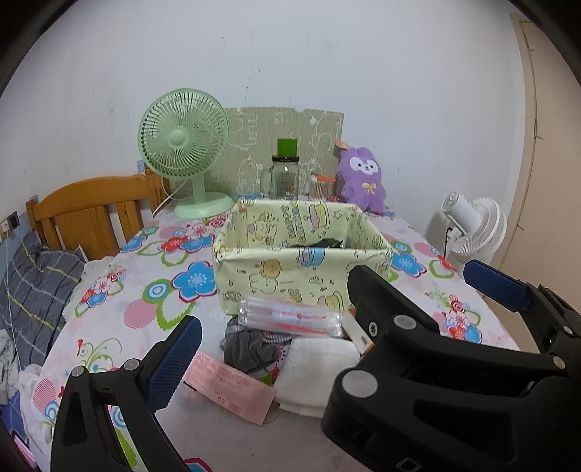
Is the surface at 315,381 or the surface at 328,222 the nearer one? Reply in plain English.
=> The surface at 315,381 is closest.
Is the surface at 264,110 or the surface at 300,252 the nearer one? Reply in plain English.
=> The surface at 300,252 is closest.
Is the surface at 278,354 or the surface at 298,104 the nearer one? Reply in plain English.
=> The surface at 278,354 is closest.
